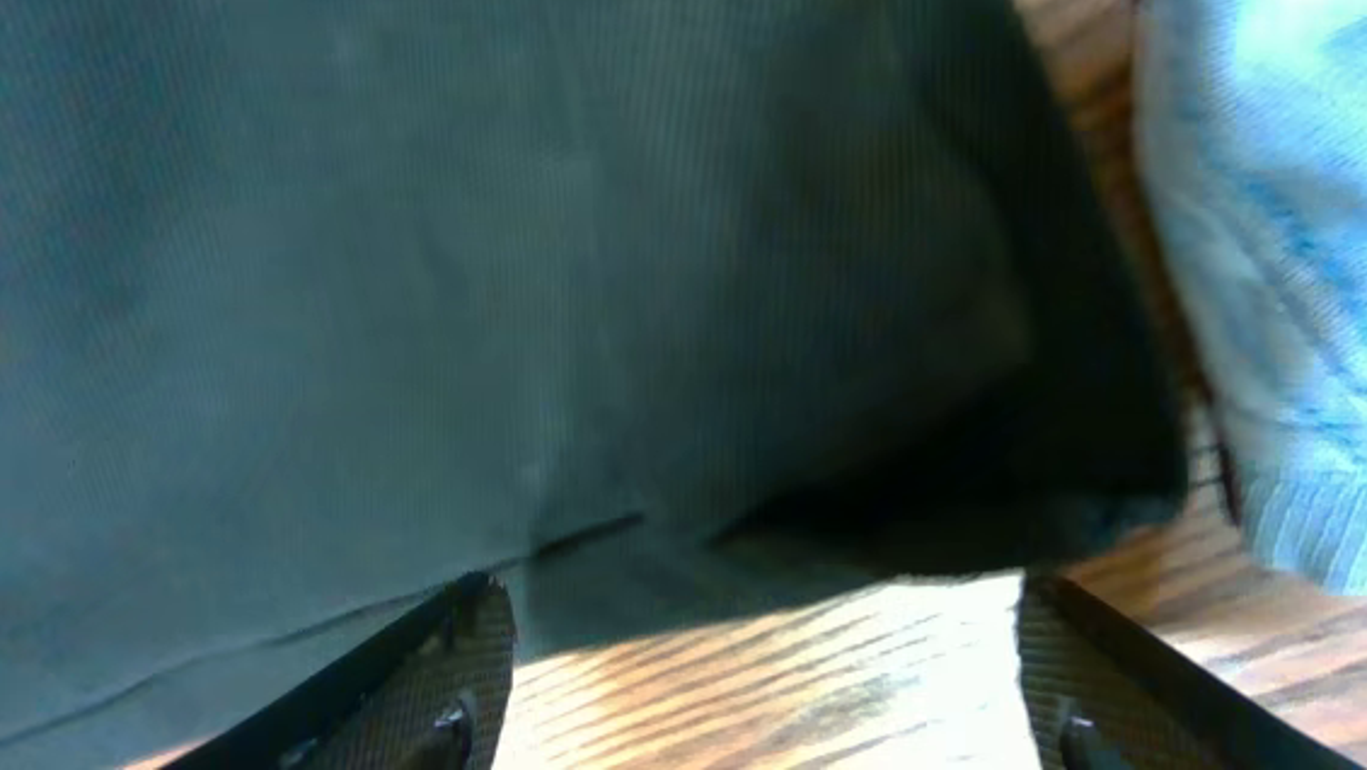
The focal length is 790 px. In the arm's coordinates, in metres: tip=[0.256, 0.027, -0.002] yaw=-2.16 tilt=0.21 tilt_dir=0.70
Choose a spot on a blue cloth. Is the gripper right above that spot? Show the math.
Blue cloth: pixel (1344, 71)
Where the gripper would land: (776, 575)
Offset right in the picture ≈ 0.048 m
Offset up in the picture ≈ 0.063 m
Picture right, in the arm's axes = (cos(yaw), sin(yaw)) = (cos(-2.16), sin(-2.16)) = (-0.556, -0.831)
Picture up, in the arm's axes = (-sin(yaw), cos(yaw)) = (0.831, -0.556)
Move = offset right · picture right + offset up · picture up = 0.048 · (-0.556, -0.831) + 0.063 · (0.831, -0.556) = (0.026, -0.075) m
Goal = tip + move = (0.256, 0.027) + (0.026, -0.075) = (0.282, -0.048) m
Length of the move = √(0.026² + (-0.075)²) = 0.079 m
Lined up (within 0.02 m)? 0.079 ≥ 0.02, so no
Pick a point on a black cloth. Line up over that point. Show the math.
Black cloth: pixel (560, 260)
Where the gripper would land: (776, 575)
Offset right in the picture ≈ -0.027 m
Offset up in the picture ≈ 0.041 m
Picture right, in the arm's axes = (cos(yaw), sin(yaw)) = (cos(-2.16), sin(-2.16)) = (-0.556, -0.831)
Picture up, in the arm's axes = (-sin(yaw), cos(yaw)) = (0.831, -0.556)
Move = offset right · picture right + offset up · picture up = -0.027 · (-0.556, -0.831) + 0.041 · (0.831, -0.556) = (0.049, 0.000) m
Goal = tip + move = (0.256, 0.027) + (0.049, 0.000) = (0.305, 0.027) m
Length of the move = √(0.049² + 0.000²) = 0.049 m
Lined up before moving (within 0.02 m)? 0.049 ≥ 0.02, so no
